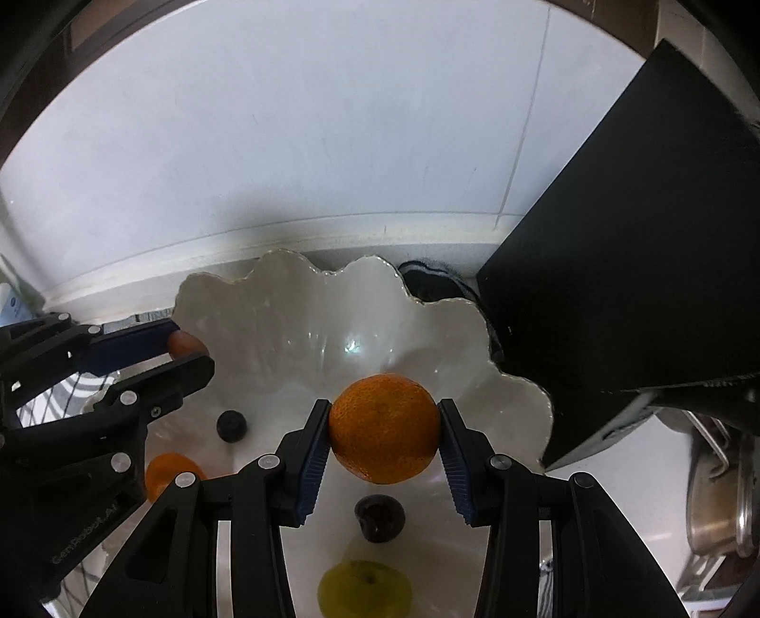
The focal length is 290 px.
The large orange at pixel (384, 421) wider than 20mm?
yes
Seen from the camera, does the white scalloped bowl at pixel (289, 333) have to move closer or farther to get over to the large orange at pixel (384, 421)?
closer
